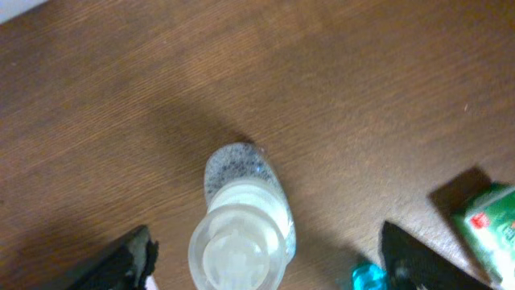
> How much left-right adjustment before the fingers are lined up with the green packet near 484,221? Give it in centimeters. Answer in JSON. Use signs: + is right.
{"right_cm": 19.4}
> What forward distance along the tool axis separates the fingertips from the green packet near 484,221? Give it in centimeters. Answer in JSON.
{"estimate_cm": 10.2}
